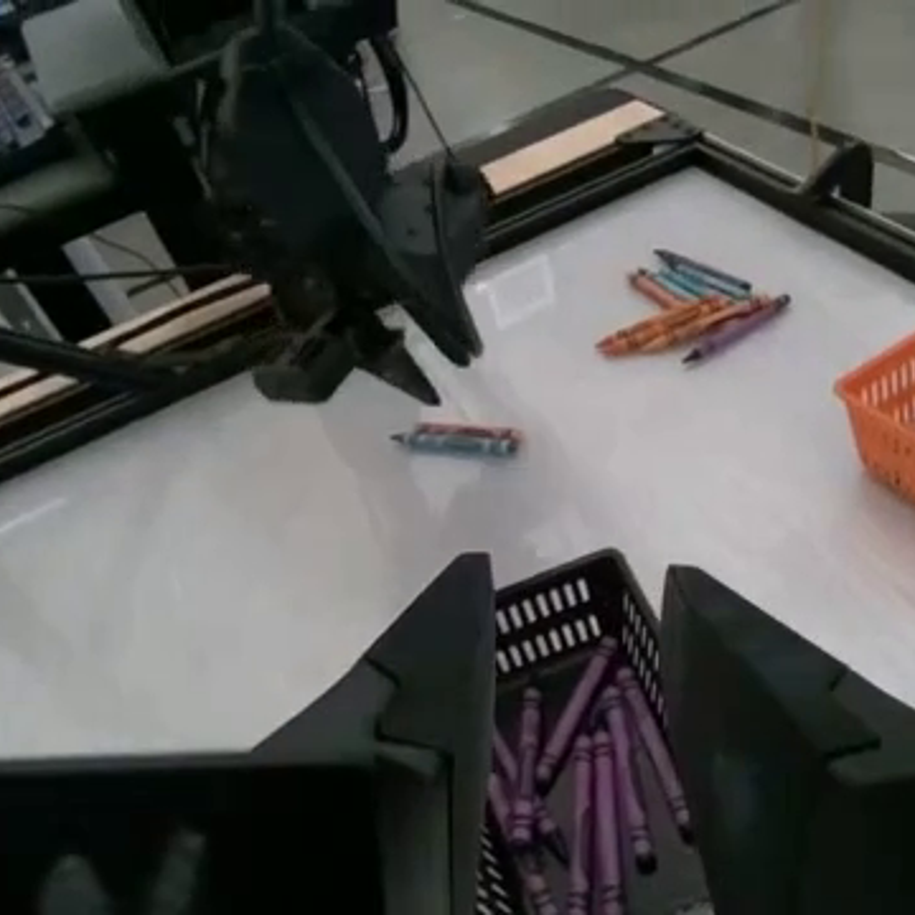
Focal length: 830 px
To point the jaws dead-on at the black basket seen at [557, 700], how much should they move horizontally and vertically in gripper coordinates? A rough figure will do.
right by 1 in, down by 7 in
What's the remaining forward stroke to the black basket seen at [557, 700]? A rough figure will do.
~9 in
